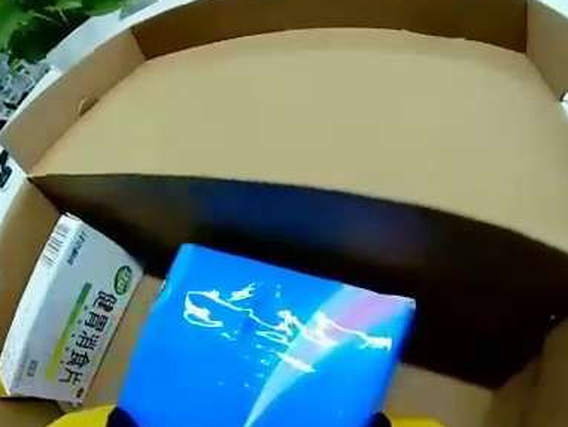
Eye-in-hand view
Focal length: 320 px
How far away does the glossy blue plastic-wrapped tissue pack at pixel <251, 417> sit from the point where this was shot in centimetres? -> The camera is separated from the glossy blue plastic-wrapped tissue pack at pixel <251, 417> by 7.7 centimetres.
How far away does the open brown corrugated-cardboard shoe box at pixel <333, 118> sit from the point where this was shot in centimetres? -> The camera is separated from the open brown corrugated-cardboard shoe box at pixel <333, 118> by 10.0 centimetres.
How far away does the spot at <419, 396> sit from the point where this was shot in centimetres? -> The camera is separated from the spot at <419, 396> by 11.4 centimetres.
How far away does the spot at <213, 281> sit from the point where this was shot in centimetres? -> The camera is separated from the spot at <213, 281> by 11.1 centimetres.
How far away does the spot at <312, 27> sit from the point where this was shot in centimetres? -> The camera is separated from the spot at <312, 27> by 18.1 centimetres.
